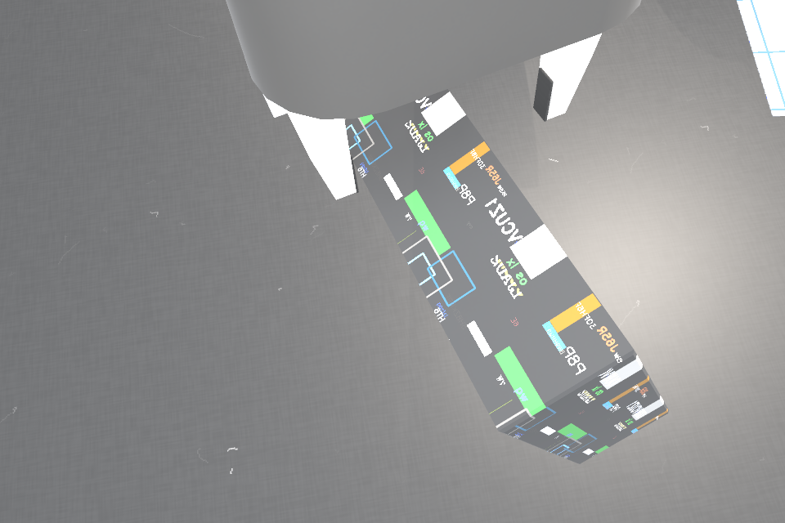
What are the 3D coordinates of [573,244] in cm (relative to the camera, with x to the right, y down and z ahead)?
(11.6, -1.1, 41.3)

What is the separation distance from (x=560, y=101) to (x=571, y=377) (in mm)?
109

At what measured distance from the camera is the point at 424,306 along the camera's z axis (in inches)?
15.68

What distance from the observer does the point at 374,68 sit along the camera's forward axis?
145mm

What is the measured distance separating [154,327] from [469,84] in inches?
10.60

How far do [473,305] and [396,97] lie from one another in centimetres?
5.6

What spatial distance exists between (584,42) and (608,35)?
12.25 inches

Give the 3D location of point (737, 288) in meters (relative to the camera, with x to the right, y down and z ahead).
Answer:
(0.215, 0.017, 0.401)

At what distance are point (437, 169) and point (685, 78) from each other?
13.95 inches

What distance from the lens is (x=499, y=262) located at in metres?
0.167

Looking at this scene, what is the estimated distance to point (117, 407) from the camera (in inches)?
14.82

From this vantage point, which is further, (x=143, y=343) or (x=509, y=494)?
(x=143, y=343)

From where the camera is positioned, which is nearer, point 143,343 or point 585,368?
point 585,368

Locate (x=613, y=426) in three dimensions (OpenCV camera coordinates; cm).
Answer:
(6.8, 5.1, 19.8)

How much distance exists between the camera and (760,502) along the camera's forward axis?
0.355 meters

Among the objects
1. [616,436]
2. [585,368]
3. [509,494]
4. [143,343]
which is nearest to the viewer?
[585,368]

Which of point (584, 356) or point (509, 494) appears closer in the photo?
point (584, 356)

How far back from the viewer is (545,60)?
210 mm

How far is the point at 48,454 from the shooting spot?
367 millimetres

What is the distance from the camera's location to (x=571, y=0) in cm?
15.3

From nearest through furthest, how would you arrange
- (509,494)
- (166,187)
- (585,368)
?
(585,368) → (509,494) → (166,187)

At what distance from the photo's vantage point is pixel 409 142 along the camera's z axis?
0.636ft
